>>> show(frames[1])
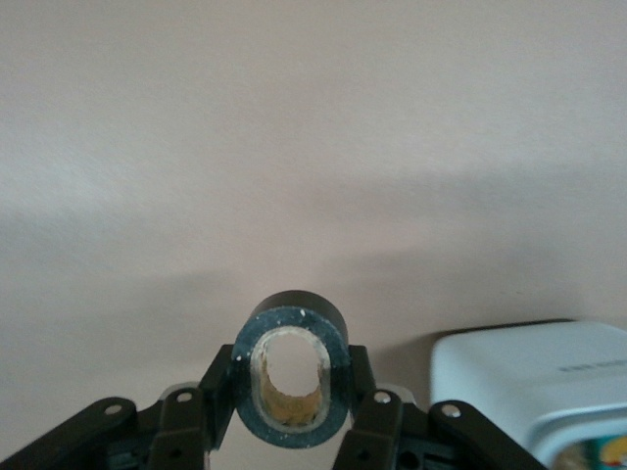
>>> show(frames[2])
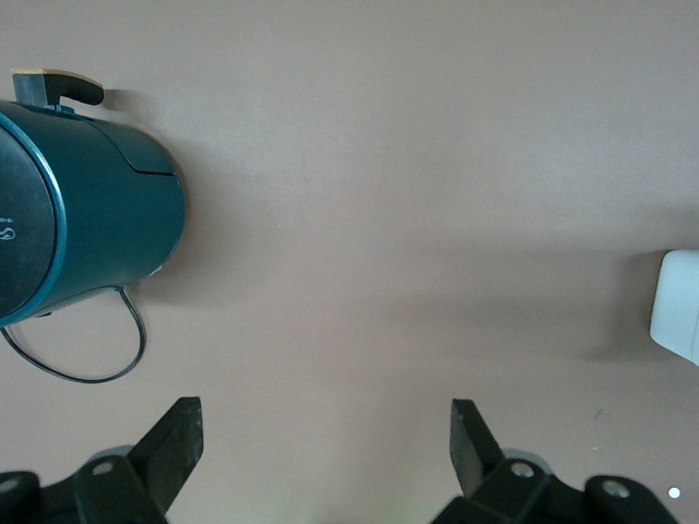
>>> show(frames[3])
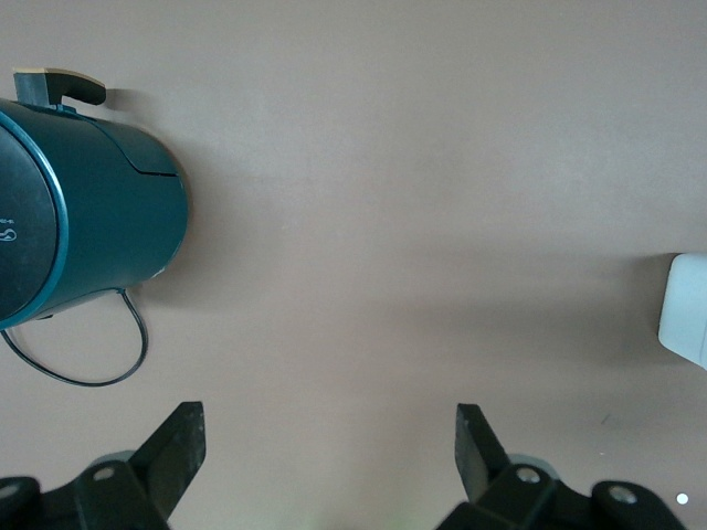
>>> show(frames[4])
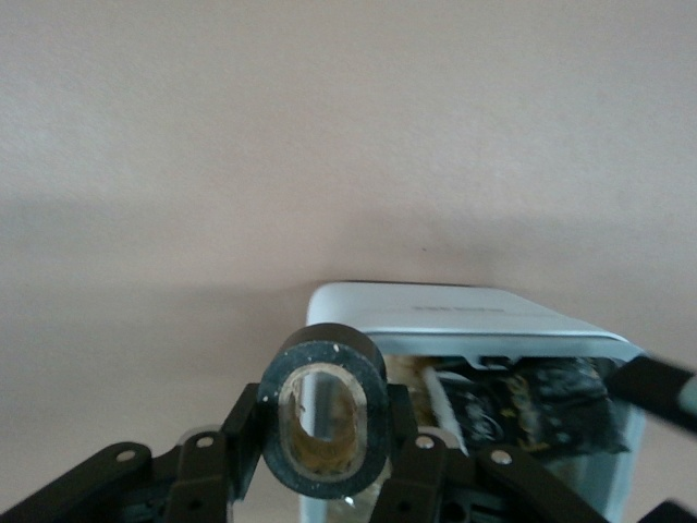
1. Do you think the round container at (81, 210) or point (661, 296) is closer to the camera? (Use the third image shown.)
The round container at (81, 210)
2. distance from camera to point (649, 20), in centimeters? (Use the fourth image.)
Roughly 27.3 centimeters
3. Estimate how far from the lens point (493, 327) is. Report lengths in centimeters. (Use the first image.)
Roughly 28.5 centimeters
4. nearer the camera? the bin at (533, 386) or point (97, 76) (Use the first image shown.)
The bin at (533, 386)
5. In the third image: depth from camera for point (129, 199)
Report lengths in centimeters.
Roughly 46.6 centimeters
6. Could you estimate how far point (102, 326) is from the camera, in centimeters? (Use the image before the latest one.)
Roughly 65.0 centimeters
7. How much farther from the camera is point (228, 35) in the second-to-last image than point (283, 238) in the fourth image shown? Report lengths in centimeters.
30.8 centimeters
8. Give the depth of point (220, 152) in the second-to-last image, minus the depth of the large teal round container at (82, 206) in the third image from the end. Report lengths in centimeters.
20.7 centimeters
